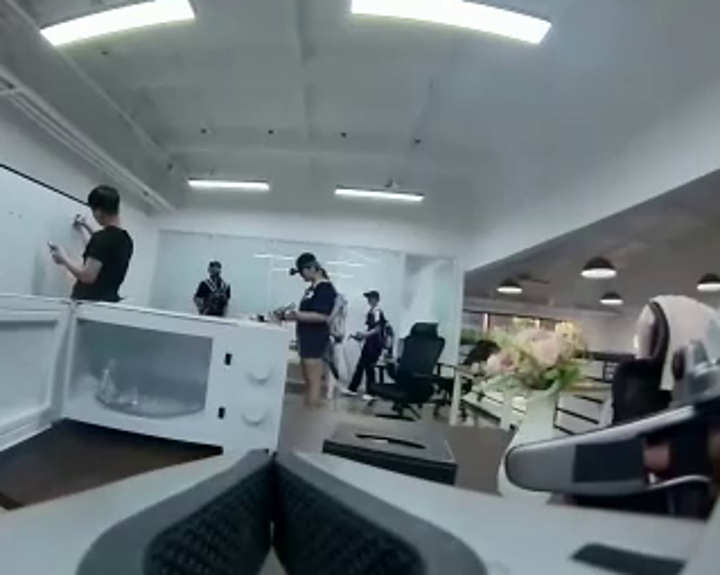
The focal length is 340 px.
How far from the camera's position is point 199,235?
563.6 cm

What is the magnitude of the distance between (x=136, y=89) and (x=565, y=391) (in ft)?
17.31

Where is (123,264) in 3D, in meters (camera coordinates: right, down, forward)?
(-1.550, -0.152, 1.890)

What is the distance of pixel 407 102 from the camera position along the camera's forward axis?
4128 mm

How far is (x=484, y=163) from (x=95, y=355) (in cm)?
598.6

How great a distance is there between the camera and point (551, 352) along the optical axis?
528 millimetres

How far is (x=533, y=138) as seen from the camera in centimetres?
427.2

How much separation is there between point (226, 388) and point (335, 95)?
4.35 m

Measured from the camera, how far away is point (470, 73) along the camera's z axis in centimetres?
348.3

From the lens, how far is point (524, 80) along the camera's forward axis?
3.46 meters

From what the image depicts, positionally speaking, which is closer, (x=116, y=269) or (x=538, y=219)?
(x=116, y=269)

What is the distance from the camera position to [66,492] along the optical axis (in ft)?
1.00

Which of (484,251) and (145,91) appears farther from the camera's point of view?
(484,251)

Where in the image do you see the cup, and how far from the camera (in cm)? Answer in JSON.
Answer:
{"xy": [118, 382], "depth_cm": 58.5}

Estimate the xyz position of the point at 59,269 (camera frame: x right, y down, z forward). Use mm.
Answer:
(-2198, -136, 1899)

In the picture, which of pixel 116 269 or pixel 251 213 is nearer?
pixel 116 269

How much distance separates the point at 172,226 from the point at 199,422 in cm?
609.7

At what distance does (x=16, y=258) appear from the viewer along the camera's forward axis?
1486 millimetres
